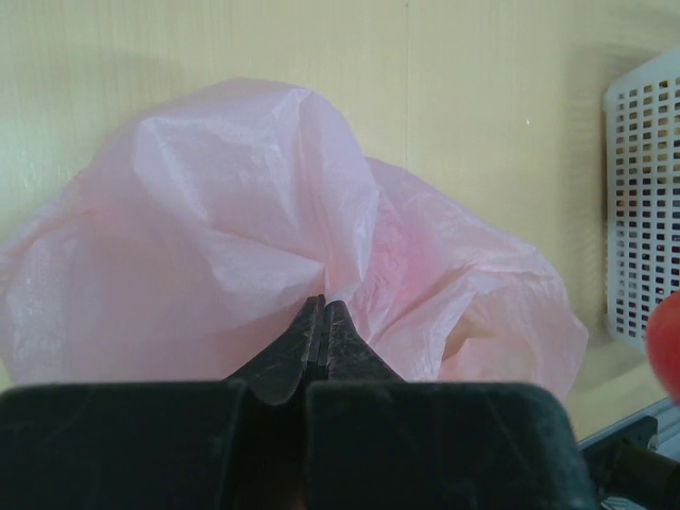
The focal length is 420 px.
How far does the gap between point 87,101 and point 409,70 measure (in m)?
0.20

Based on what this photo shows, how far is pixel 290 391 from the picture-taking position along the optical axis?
0.07m

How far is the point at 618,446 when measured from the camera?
48.7 centimetres

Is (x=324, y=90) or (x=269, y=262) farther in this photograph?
(x=324, y=90)

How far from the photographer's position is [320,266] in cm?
16.2

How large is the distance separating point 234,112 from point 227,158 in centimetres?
1.8

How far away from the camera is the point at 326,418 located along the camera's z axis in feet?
0.11

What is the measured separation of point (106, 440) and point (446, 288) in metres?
0.19

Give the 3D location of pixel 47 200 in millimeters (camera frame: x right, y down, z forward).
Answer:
(-136, -28, 190)

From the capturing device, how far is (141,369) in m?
0.17

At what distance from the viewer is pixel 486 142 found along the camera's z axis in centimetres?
34.0

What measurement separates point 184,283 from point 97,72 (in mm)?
119

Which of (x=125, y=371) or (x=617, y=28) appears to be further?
(x=617, y=28)

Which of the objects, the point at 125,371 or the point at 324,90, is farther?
the point at 324,90

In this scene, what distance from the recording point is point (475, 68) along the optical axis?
0.33m

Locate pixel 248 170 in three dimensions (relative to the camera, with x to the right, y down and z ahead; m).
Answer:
(-0.037, -0.036, 0.163)

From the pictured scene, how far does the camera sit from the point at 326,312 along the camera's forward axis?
0.419 ft
